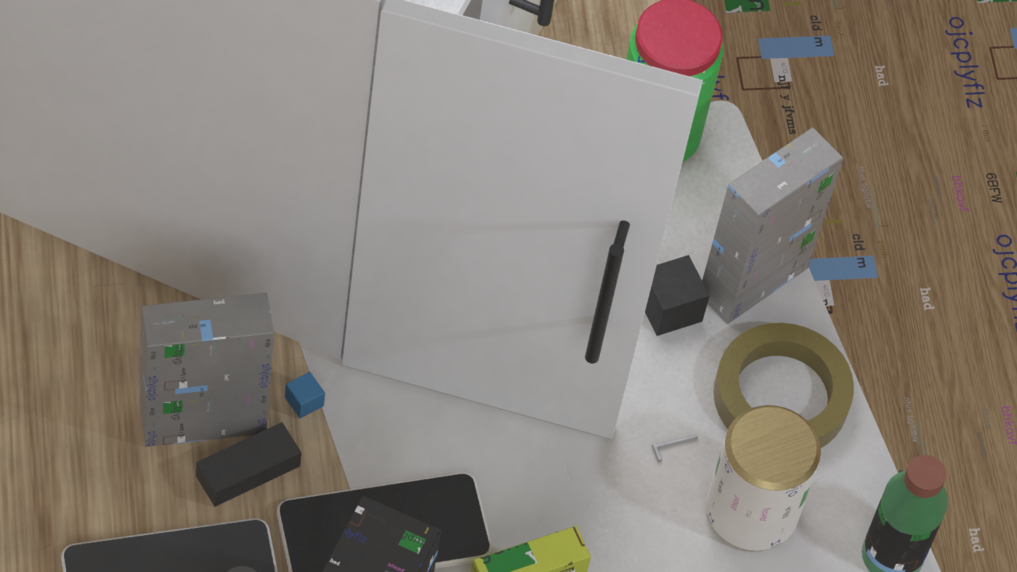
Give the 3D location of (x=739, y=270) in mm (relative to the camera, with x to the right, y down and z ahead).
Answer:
(183, -12, 2792)

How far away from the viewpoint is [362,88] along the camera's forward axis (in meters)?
2.485

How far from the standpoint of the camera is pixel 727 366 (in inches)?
110.66

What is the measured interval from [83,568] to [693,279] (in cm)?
54.4

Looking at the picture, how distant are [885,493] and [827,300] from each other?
4.344 feet

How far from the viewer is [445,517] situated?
2.734 m

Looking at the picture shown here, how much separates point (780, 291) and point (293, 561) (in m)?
0.476

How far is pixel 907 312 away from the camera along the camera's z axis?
13.115 feet

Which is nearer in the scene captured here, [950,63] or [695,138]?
[695,138]

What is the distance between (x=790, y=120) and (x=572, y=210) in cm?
161.8

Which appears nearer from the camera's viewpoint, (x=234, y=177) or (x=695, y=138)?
(x=234, y=177)

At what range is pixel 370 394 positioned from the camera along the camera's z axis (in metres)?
2.794

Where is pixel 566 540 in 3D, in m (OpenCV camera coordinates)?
(0.044, 0.193, 2.658)

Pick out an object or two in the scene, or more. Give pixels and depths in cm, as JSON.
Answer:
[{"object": "hex key", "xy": [670, 443], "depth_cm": 279.3}, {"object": "block", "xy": [248, 464], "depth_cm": 272.6}]

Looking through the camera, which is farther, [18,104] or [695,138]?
[695,138]

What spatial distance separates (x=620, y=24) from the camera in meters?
3.007

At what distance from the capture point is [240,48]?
251.0 centimetres

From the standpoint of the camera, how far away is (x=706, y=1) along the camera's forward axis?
4.199 metres
